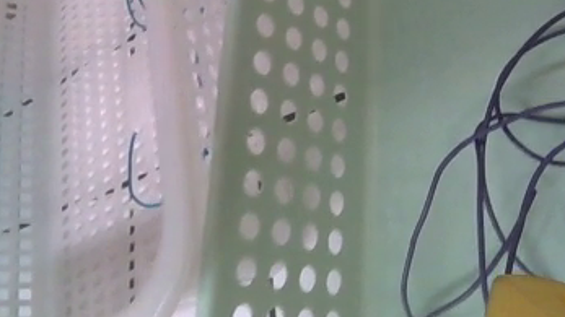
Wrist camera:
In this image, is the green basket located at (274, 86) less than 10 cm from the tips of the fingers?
No
